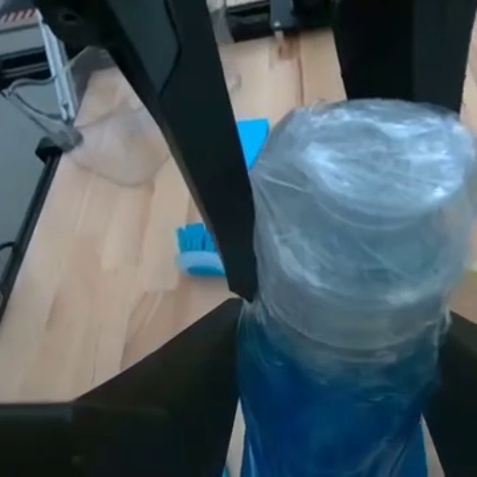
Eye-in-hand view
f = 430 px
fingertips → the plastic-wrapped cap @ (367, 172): 2in
